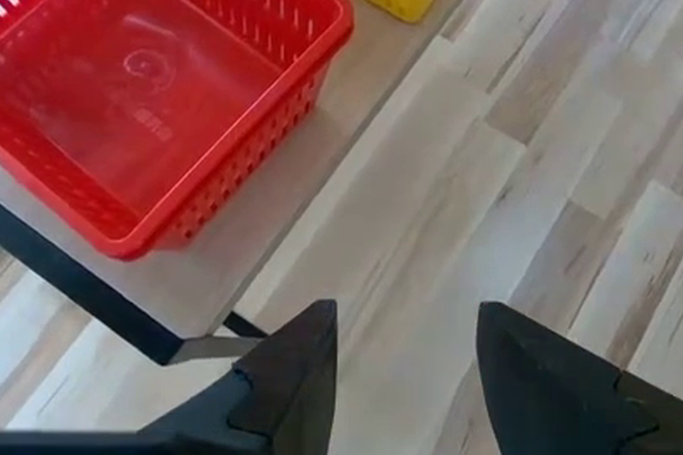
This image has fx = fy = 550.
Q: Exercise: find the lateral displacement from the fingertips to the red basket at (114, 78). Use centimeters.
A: left by 12.3 centimeters
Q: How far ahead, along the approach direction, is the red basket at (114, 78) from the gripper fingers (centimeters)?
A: 15.2 centimeters
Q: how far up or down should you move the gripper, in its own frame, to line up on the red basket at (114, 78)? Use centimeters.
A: up by 3.8 centimeters
